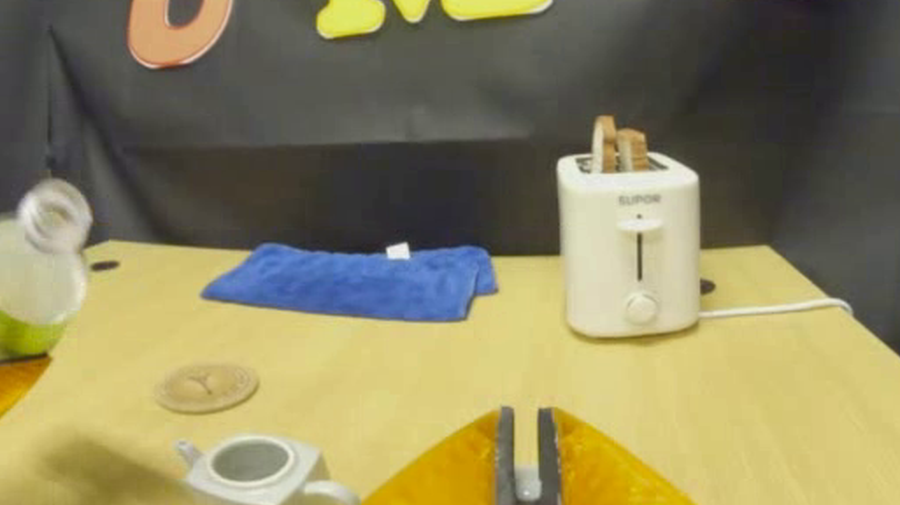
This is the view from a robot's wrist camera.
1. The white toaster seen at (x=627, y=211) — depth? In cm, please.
49 cm
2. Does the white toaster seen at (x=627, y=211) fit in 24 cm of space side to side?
yep
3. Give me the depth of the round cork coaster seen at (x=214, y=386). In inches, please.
17 in
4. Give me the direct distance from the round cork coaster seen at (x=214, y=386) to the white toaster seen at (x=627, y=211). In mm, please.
397 mm
